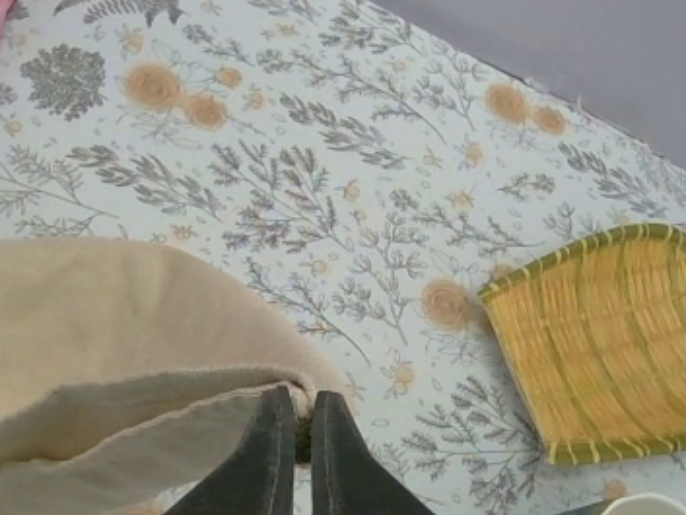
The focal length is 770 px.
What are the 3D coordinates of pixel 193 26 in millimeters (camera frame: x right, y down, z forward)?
(-114, -174, 586)

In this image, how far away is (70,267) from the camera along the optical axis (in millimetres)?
426

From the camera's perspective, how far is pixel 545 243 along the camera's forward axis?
0.60m

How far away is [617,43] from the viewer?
631 mm

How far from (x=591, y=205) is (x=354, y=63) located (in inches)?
8.80

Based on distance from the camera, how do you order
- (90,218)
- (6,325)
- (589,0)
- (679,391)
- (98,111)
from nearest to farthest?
1. (6,325)
2. (90,218)
3. (98,111)
4. (679,391)
5. (589,0)

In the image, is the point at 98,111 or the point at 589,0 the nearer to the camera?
the point at 98,111

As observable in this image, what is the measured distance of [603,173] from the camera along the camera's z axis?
0.65m

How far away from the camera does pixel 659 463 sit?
546 mm

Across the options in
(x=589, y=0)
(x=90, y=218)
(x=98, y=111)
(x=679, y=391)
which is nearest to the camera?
(x=90, y=218)

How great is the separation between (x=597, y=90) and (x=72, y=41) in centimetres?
42.9

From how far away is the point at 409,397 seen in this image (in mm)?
507

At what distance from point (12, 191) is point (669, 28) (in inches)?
19.54

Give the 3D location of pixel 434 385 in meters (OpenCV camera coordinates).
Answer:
(0.062, 0.087, 0.517)

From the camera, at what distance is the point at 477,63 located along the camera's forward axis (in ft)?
2.17

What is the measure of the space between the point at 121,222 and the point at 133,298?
8.8cm

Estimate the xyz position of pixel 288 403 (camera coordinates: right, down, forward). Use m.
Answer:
(-0.010, 0.026, 0.133)

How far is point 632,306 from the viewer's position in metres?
0.59

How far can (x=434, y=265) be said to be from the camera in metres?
0.56

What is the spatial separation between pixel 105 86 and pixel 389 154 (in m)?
0.21

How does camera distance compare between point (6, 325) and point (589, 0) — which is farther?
point (589, 0)

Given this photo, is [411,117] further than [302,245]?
Yes

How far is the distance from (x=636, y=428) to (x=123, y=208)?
37.8 cm
